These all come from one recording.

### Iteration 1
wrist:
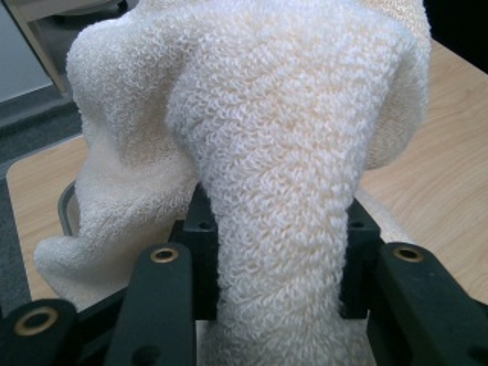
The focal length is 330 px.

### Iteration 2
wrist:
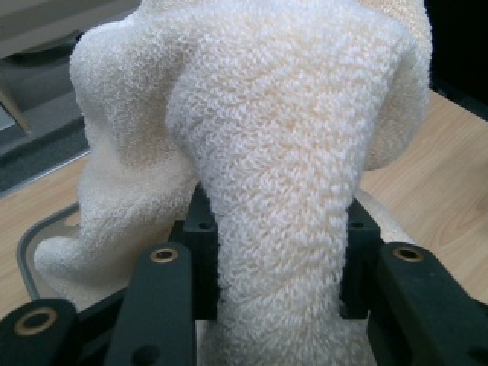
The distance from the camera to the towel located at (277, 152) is eight centimetres.
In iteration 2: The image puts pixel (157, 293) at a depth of six centimetres.
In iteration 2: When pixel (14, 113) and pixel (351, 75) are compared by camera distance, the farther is pixel (14, 113).
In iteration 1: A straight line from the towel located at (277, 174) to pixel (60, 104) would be one hundred fifty-eight centimetres long.
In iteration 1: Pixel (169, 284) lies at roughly six centimetres from the camera.
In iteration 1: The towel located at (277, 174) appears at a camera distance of eight centimetres.
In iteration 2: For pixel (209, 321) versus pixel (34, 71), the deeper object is pixel (34, 71).
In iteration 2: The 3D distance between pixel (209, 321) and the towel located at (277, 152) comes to four centimetres.
